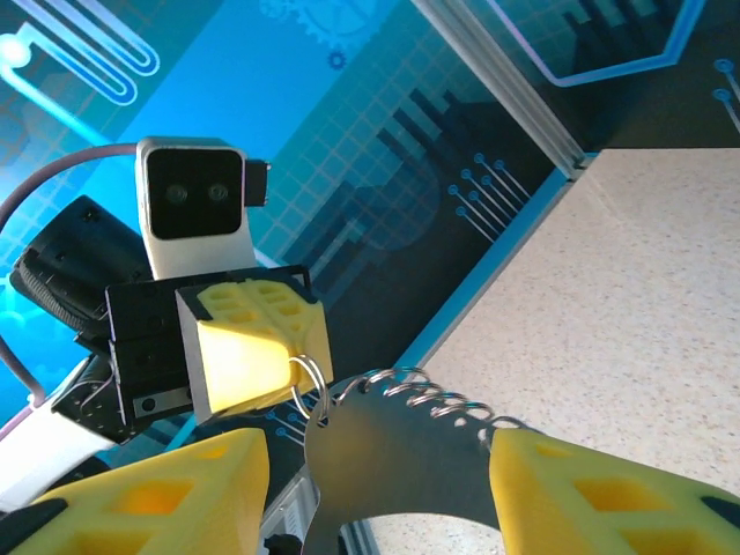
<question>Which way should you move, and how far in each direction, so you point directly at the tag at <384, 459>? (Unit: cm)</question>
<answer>The move is 0.3 centimetres right and 4.6 centimetres down.</answer>
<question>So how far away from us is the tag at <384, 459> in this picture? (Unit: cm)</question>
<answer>Roughly 14.9 centimetres.</answer>
